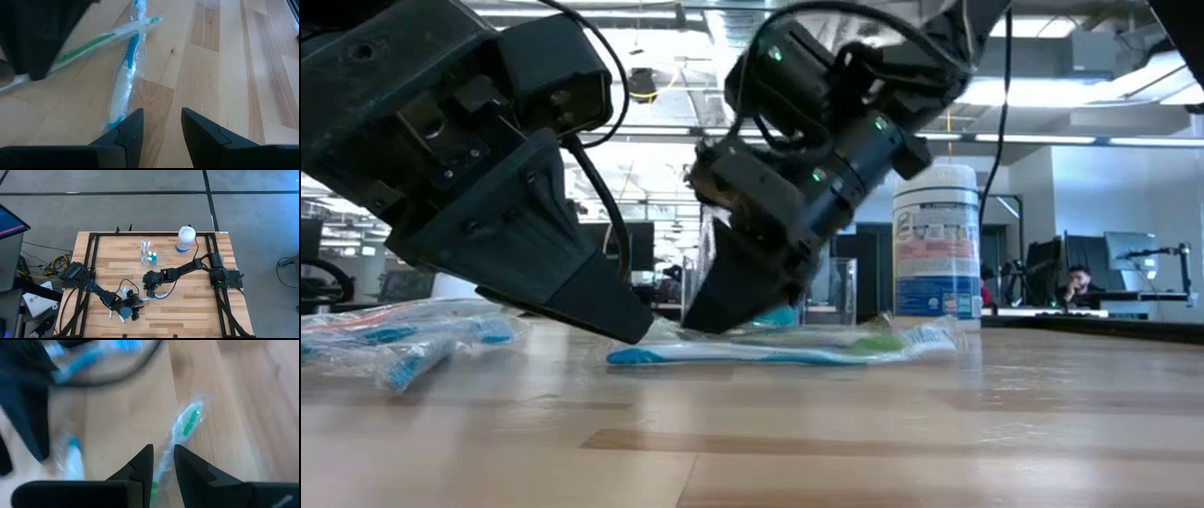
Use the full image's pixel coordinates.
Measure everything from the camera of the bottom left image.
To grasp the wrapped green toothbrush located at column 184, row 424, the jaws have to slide right.
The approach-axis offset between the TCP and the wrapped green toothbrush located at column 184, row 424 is 0.017 m.
